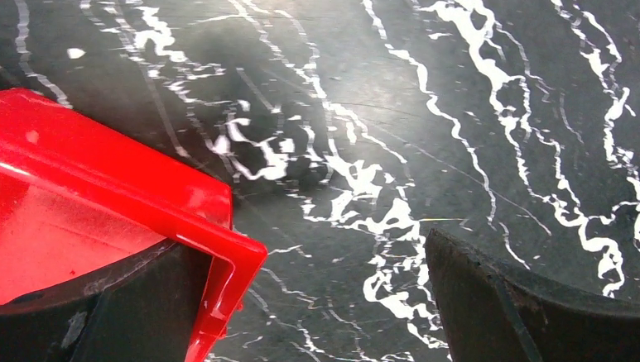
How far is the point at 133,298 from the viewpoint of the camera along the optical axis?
0.086 meters

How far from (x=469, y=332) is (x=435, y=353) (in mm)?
197

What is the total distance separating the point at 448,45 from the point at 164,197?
0.162m

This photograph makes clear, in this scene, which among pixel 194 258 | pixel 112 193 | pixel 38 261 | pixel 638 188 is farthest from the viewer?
pixel 638 188

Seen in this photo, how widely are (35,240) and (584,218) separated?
1.138 feet

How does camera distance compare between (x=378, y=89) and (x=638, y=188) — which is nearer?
(x=378, y=89)

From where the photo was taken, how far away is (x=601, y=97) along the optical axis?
22.7cm

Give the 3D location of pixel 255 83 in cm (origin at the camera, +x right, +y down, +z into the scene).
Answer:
(-3.2, -4.9, 17.8)

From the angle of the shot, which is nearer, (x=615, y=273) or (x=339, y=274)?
(x=339, y=274)

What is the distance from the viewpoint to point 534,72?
210mm

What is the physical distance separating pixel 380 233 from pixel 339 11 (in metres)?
0.129

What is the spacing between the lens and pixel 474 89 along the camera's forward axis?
0.205 metres

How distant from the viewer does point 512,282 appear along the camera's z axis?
0.084 metres

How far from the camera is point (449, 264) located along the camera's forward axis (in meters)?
0.118

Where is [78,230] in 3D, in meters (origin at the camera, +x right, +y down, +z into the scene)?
(-0.122, 0.025, 0.180)

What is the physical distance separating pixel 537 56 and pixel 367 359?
22.9cm

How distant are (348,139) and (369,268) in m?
0.088

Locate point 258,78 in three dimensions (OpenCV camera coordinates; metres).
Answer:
(-0.030, -0.051, 0.177)

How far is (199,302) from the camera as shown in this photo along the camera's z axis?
0.430ft

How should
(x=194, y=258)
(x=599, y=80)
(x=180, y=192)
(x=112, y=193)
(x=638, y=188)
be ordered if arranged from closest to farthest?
1. (x=112, y=193)
2. (x=194, y=258)
3. (x=180, y=192)
4. (x=599, y=80)
5. (x=638, y=188)

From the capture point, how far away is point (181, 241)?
0.376ft

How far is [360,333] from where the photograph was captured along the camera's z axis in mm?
248

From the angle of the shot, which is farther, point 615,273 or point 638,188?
point 615,273
